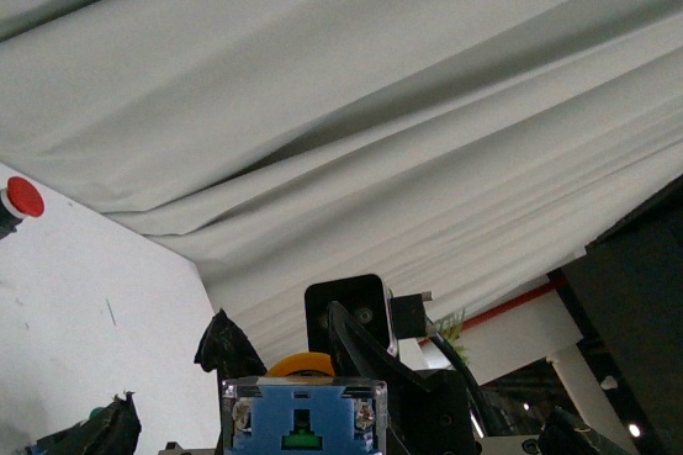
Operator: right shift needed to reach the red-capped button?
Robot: Nope
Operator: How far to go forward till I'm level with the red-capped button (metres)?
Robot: Still 0.324 m.
